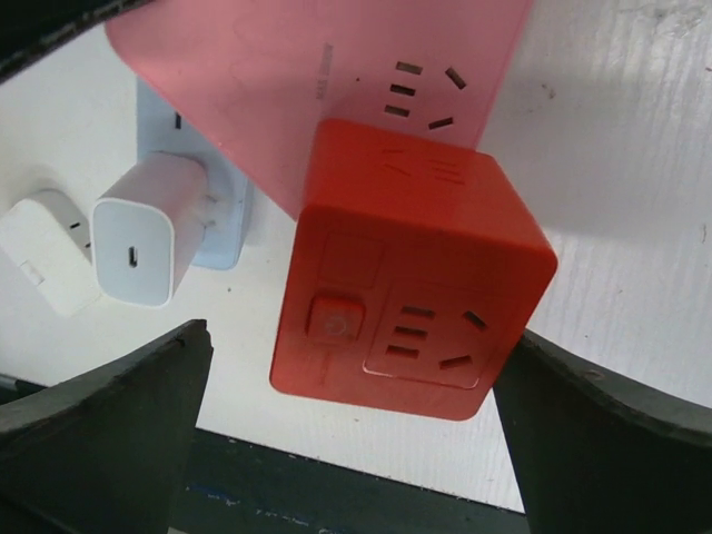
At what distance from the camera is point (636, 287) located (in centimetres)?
18.3

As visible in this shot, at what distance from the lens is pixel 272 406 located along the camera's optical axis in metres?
0.284

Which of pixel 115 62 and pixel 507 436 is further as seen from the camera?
pixel 115 62

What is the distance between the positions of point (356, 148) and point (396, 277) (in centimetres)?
4.0

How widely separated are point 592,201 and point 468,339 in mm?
91

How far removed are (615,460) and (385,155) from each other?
86 millimetres

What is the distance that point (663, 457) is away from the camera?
0.065 metres

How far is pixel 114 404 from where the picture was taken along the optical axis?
0.287 feet

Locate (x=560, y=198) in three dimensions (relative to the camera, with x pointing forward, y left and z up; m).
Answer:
(0.178, -0.075, 0.025)

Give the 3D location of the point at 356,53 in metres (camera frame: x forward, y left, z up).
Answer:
(0.131, 0.000, 0.058)

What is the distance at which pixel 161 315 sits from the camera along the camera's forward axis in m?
0.280

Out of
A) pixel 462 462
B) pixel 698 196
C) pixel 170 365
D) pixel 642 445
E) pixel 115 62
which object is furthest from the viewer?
pixel 462 462

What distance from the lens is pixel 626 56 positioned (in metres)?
0.152

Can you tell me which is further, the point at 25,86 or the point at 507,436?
the point at 25,86

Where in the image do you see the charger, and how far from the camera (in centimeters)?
[147,228], 15.5 centimeters

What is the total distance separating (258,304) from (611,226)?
16.6 cm

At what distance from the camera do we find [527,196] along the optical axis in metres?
0.181

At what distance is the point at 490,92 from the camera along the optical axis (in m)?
0.135

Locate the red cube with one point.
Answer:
[414,284]
